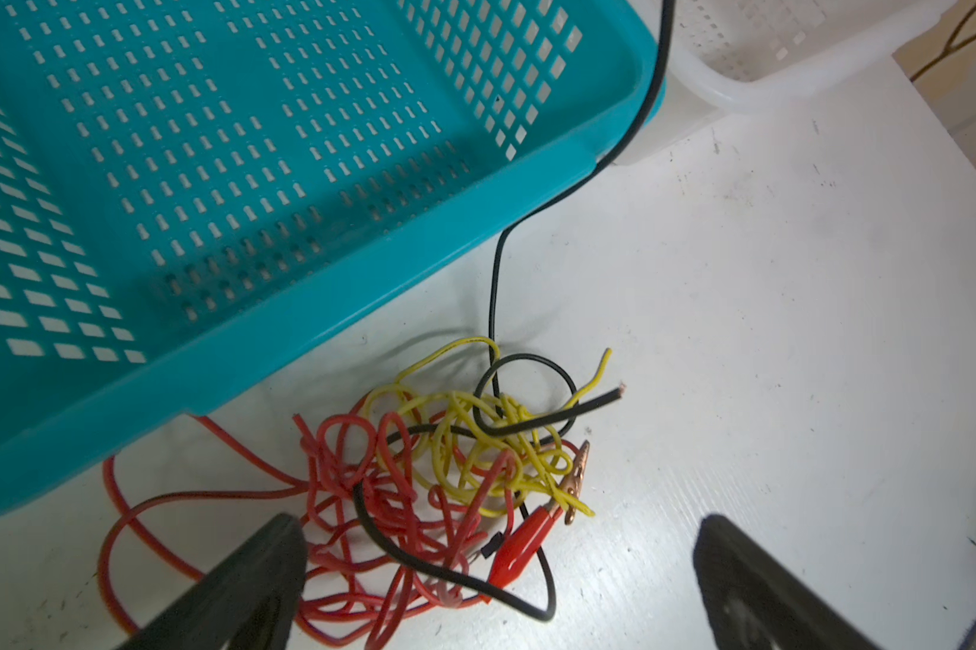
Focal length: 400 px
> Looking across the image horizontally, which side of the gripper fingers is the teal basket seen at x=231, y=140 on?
left
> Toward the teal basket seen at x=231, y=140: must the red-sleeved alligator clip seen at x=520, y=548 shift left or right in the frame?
left
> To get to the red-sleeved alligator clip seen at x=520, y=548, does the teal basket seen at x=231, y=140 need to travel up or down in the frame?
down
